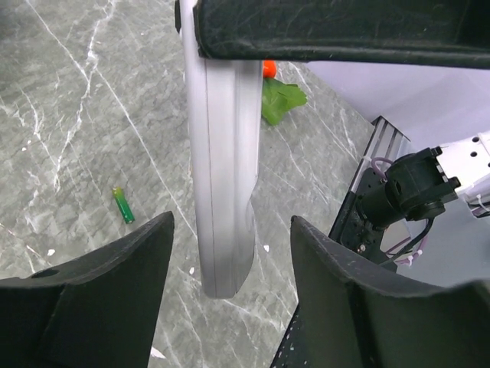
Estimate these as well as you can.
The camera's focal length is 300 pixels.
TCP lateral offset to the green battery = 14 centimetres to the left.
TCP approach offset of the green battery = 12 centimetres.
